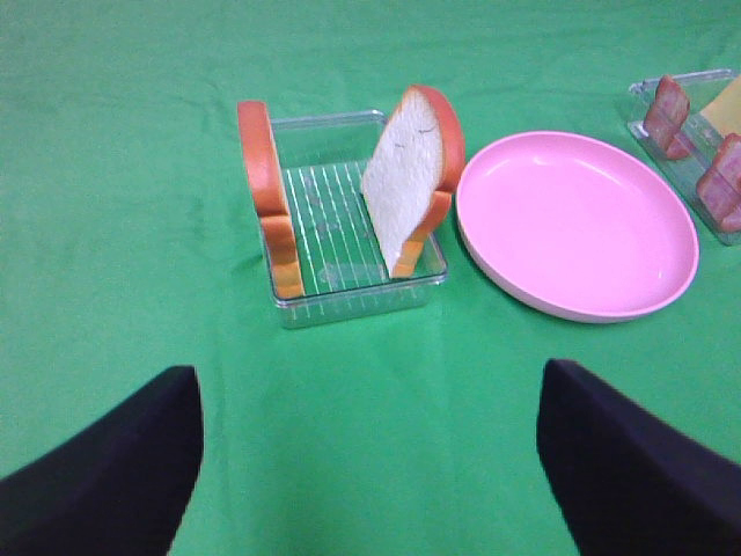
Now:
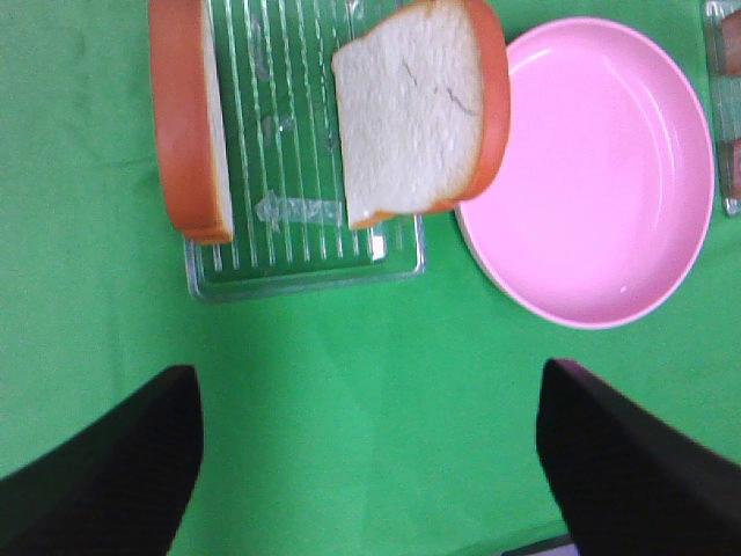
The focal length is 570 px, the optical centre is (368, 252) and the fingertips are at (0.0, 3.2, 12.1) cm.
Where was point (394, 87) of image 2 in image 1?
[394, 162]
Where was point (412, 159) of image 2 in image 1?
[413, 187]
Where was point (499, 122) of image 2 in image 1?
[450, 124]
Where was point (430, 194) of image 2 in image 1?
[427, 194]
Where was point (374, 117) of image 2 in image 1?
[388, 191]
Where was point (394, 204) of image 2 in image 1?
[411, 226]
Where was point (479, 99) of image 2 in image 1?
[434, 117]
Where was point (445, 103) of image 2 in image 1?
[419, 138]
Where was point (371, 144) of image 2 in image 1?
[390, 208]
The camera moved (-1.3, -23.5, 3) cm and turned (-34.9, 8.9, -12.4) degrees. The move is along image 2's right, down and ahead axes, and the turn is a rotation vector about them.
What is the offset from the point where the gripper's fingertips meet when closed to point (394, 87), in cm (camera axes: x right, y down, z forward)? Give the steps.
In image 1: (394, 162)
Lens distortion: small
Corrected for the turn = (394, 162) rotated by (34.9, -8.9, 12.4) degrees = (370, -293)
Parallax in y = -293 - 87 = -380 px
Pixels from centre = -293 - 252 = -545 px
Depth = (focal length × move down - pixels from centre × move ahead) / parallax = (570 × (-23.5) - (-545) × 3) / (-380) = (-13395 - (-1635)) / (-380) = -11760 / (-380) = 30.9 cm
Right of the camera = (x - centre x) × depth / focal length = (394 - 368) × 30.9 / 570 = 1.4 cm
Down from the camera = (y - centre y) × depth / focal length = (87 - 252) × 30.9 / 570 = -8.9 cm
Offset = (right, down, depth) - fingertips = (1.4, -8.9, 30.9) - (0.0, 3.2, 12.1) = (1.4, -12.1, 18.8) cm
Between the fingers? no
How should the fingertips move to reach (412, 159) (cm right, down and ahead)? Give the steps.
In image 1: (413, 187)
Lens distortion: small
Corrected for the turn = (413, 187) rotated by (34.9, -8.9, 12.4) degrees = (386, -241)
Parallax in y = -241 - 159 = -400 px
Pixels from centre = -241 - 252 = -493 px
Depth = (focal length × move down - pixels from centre × move ahead) / parallax = (570 × (-23.5) - (-493) × 3) / (-400) = (-13395 - (-1479)) / (-400) = -11916 / (-400) = 29.8 cm
Right of the camera = (x - centre x) × depth / focal length = (412 - 368) × 29.8 / 570 = 2.3 cm
Down from the camera = (y - centre y) × depth / focal length = (159 - 252) × 29.8 / 570 = -4.9 cm
Offset = (right, down, depth) - fingertips = (2.3, -4.9, 29.8) - (0.0, 3.2, 12.1) = (2.3, -8.1, 17.7) cm
Between the fingers? no
